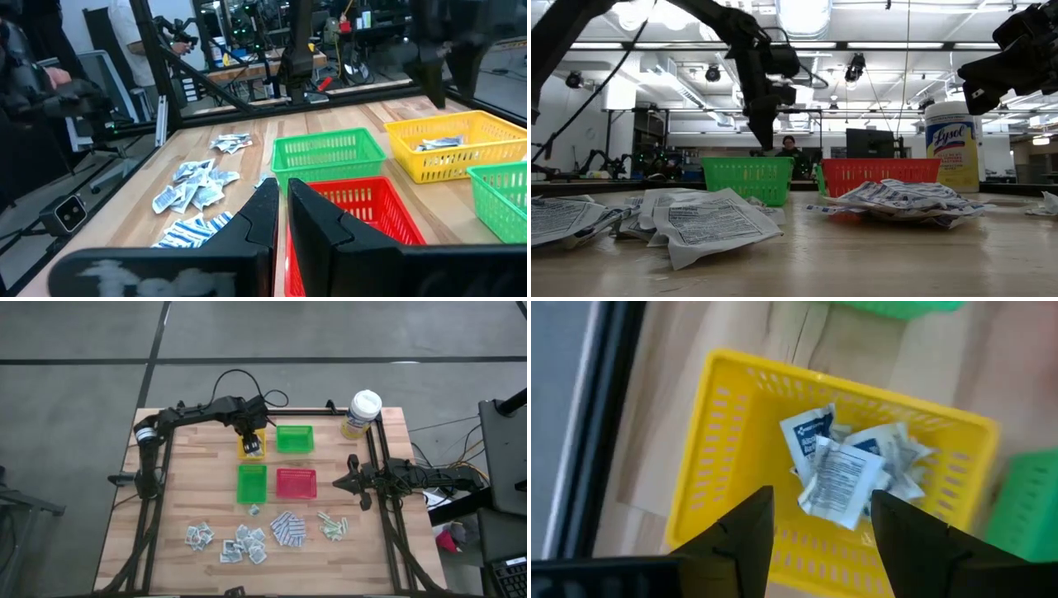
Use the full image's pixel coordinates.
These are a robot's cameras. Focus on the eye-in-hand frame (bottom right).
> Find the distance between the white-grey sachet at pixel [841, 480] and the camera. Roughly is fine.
17 cm.
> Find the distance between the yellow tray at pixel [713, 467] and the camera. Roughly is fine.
18 cm.
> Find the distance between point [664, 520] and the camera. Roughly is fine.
22 cm.
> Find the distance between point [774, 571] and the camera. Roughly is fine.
16 cm.
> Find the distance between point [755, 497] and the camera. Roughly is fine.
10 cm.
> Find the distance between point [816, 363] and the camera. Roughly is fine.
20 cm.
